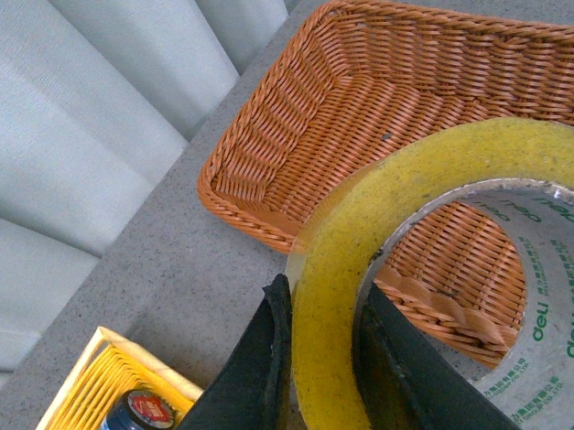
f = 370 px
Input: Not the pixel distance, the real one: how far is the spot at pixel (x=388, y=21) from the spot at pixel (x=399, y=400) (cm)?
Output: 34 cm
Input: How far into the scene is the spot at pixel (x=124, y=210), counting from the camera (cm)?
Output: 40 cm
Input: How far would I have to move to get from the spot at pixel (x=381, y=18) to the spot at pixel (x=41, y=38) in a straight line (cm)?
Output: 28 cm
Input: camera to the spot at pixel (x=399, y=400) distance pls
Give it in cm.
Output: 7 cm
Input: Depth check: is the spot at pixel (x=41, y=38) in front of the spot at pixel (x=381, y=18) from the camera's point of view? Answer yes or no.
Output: yes
